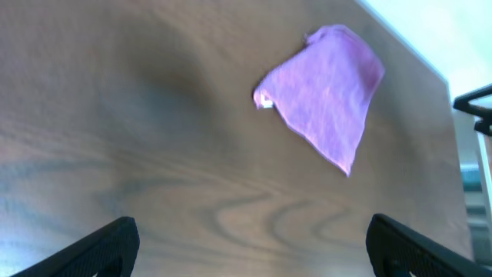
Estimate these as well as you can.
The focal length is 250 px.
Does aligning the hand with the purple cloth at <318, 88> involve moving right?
yes
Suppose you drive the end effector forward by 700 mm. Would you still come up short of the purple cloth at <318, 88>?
no
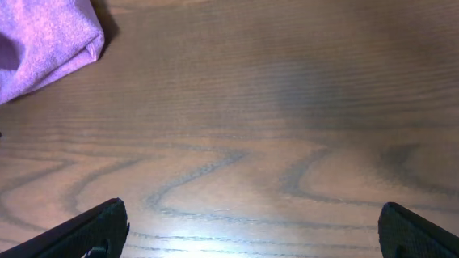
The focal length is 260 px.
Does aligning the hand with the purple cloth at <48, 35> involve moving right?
no
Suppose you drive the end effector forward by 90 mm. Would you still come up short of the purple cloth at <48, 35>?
yes
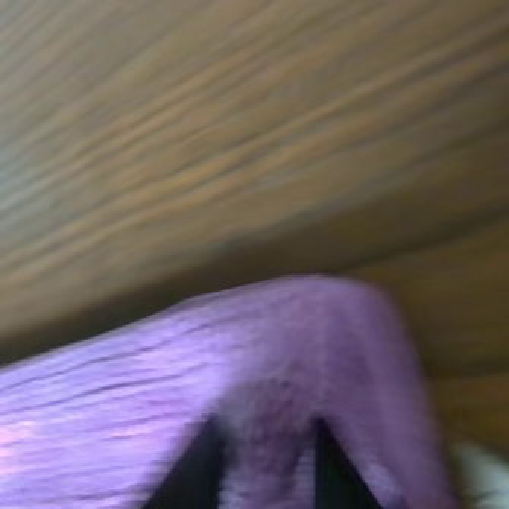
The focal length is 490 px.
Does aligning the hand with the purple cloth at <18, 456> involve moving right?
no
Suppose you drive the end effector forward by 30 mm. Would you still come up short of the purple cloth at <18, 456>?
yes
